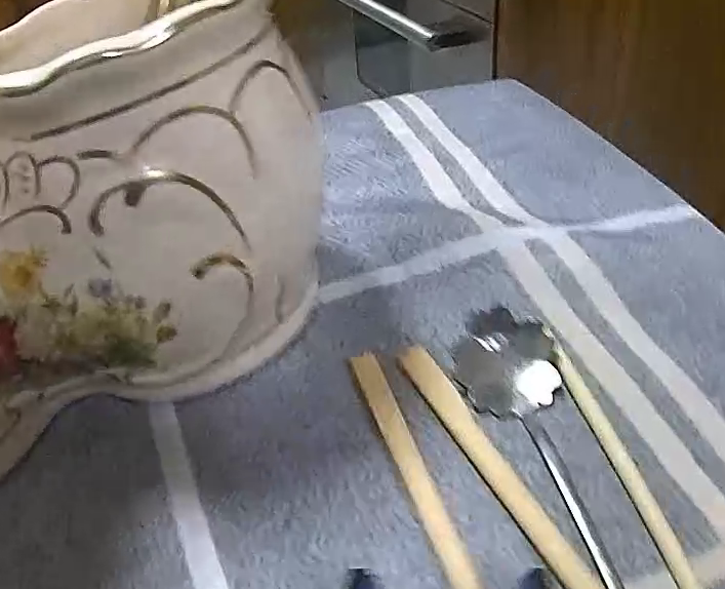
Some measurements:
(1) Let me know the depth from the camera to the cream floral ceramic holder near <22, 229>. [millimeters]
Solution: 115 mm.
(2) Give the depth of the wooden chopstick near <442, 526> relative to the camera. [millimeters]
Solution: About 130 mm.
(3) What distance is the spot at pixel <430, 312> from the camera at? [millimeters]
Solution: About 178 mm from the camera.
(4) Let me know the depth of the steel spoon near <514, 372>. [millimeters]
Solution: Maybe 154 mm.
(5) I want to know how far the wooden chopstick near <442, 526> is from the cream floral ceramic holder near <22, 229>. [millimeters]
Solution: Best guess: 110 mm.
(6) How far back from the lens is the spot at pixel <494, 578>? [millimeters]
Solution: It's about 119 mm away.
